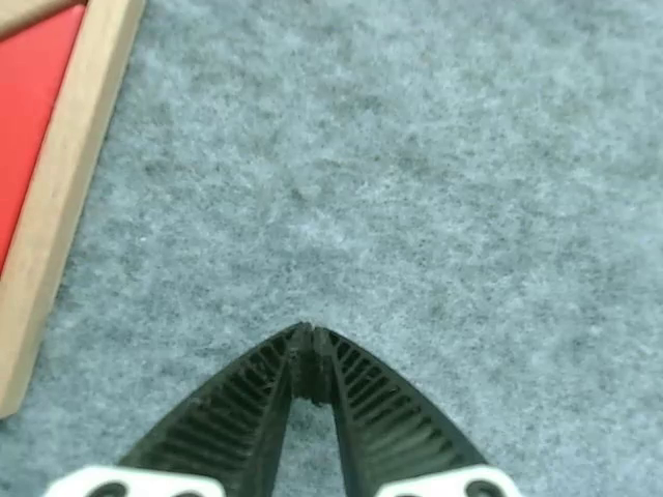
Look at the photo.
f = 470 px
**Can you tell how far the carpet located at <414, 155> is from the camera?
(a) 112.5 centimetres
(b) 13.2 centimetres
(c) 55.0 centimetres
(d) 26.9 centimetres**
b

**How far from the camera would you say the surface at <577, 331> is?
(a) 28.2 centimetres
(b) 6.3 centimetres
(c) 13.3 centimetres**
c

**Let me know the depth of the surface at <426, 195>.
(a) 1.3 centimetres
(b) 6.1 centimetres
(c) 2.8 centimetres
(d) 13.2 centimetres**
d

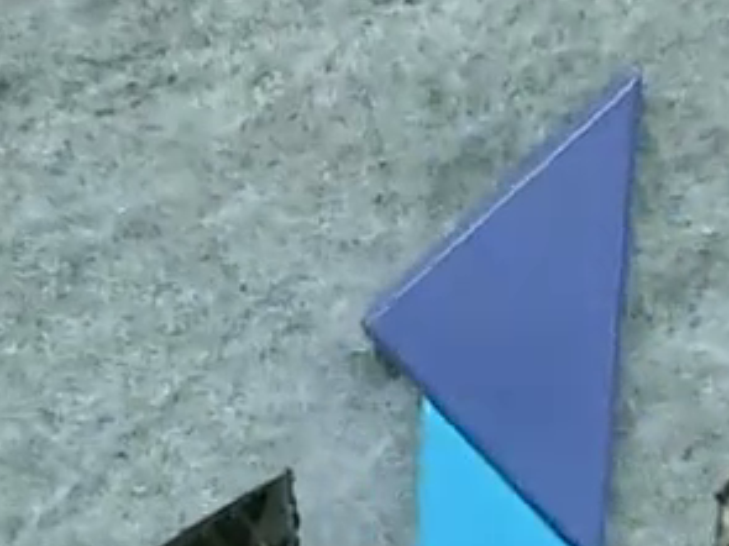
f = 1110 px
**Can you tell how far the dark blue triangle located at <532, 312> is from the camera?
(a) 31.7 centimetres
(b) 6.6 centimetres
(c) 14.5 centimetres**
c

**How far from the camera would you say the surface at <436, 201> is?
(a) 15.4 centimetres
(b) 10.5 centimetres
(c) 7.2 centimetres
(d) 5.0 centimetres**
a

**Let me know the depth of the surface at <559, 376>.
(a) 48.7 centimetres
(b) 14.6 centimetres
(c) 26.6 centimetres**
b

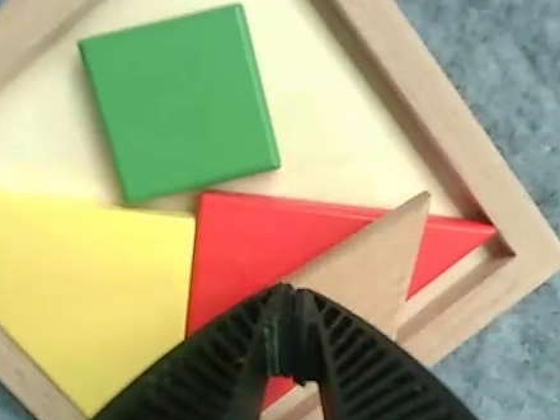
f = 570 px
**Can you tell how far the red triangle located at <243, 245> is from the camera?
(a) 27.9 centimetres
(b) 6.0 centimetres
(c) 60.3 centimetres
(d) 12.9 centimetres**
d

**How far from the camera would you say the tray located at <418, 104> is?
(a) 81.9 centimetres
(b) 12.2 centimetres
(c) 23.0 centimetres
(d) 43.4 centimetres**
b

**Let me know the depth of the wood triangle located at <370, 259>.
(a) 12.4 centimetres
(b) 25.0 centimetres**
a

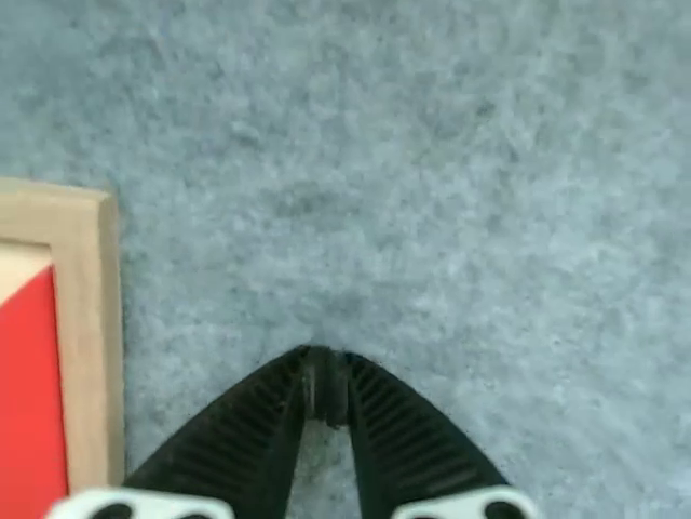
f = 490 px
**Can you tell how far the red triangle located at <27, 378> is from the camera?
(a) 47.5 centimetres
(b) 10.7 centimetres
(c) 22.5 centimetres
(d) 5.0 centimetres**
b

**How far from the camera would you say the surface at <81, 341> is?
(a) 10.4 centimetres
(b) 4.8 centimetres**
a

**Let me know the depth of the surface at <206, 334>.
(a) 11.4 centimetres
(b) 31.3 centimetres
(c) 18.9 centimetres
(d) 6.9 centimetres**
a

